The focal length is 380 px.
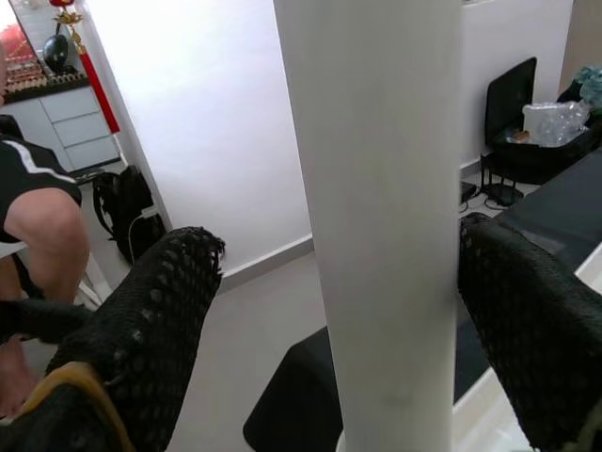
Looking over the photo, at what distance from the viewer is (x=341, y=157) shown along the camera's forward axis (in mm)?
71

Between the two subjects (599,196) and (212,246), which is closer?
(212,246)

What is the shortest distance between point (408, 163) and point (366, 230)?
0.018 metres

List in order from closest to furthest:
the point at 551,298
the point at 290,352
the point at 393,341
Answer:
the point at 551,298, the point at 393,341, the point at 290,352

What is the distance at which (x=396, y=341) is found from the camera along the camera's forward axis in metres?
0.086

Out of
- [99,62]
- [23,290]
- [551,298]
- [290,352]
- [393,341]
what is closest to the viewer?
[551,298]

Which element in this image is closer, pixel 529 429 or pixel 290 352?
pixel 529 429

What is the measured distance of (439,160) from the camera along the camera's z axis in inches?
2.59

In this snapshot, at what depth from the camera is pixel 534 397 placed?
63 millimetres

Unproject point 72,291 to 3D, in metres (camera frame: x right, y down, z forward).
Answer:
(-0.531, 0.167, 0.886)

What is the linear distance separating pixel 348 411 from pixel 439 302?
4.7 cm

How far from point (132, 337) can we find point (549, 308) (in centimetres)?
6.7

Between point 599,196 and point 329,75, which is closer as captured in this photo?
point 329,75

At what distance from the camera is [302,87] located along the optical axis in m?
0.067

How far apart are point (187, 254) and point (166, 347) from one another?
24 millimetres

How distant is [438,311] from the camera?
8.2 centimetres

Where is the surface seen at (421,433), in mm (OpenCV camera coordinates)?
(31, 55, 97)

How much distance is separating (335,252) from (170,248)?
36 millimetres

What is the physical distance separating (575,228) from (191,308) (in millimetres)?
370

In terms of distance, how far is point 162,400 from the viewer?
63mm

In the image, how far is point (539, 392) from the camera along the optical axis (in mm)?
62

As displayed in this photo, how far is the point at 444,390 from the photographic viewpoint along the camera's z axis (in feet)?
0.304

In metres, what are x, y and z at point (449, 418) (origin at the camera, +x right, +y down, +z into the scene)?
(0.041, 0.054, 0.103)
